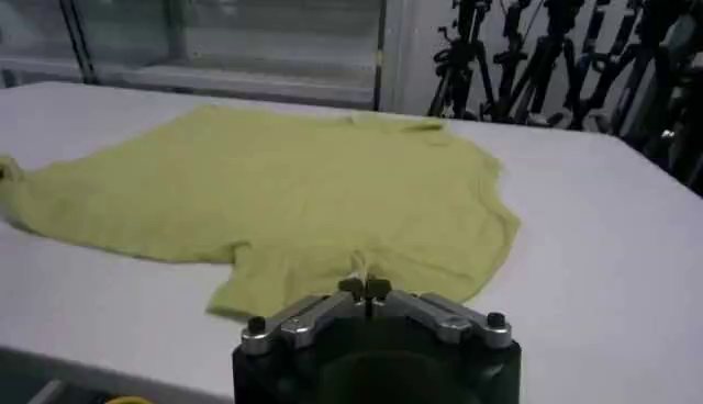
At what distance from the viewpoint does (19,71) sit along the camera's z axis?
1075mm
